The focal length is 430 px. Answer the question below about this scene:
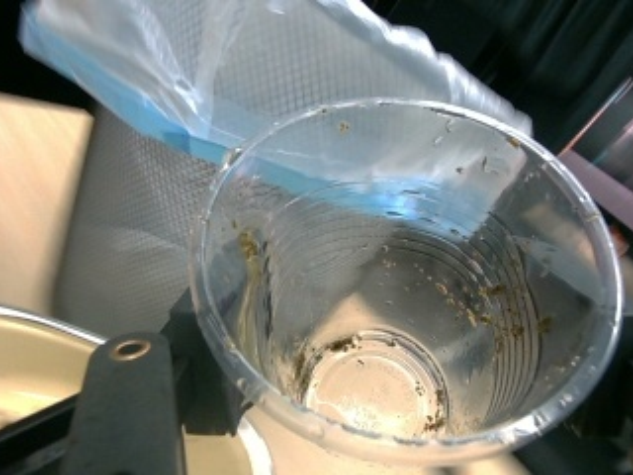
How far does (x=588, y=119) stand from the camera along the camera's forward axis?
1.099 m

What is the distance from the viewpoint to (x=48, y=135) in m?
0.473

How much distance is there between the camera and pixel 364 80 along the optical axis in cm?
15.6

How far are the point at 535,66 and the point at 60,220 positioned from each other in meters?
1.241

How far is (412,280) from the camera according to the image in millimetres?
136

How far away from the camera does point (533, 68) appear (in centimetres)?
117.4

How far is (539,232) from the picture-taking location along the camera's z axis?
0.088 metres

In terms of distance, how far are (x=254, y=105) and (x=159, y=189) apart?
0.282 ft

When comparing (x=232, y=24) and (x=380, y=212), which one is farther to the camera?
(x=232, y=24)

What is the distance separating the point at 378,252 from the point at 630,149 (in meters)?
1.187

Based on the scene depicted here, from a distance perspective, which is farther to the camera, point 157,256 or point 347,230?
point 157,256

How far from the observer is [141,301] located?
253 mm

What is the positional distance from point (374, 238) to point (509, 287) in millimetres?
42

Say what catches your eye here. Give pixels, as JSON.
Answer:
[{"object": "clear plastic cup", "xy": [404, 285]}]

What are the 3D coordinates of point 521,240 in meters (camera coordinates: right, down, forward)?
(0.046, 0.001, 0.092)

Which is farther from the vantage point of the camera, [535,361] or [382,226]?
[382,226]

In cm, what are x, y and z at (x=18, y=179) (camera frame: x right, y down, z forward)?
(-26.3, -5.2, 40.0)

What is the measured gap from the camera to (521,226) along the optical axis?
92 mm
